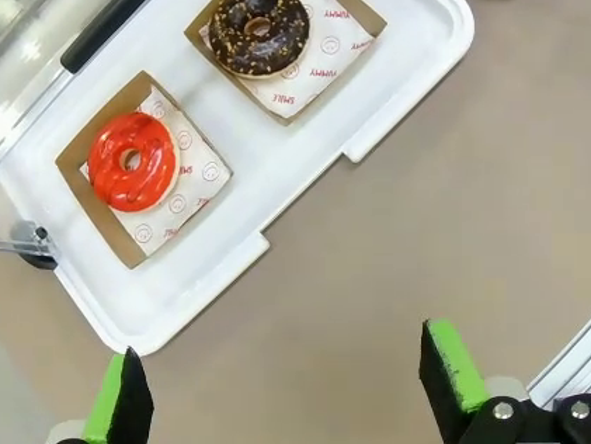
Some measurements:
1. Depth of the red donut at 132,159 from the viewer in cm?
Approx. 47 centimetres.
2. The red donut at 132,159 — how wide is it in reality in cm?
Approx. 9 centimetres.
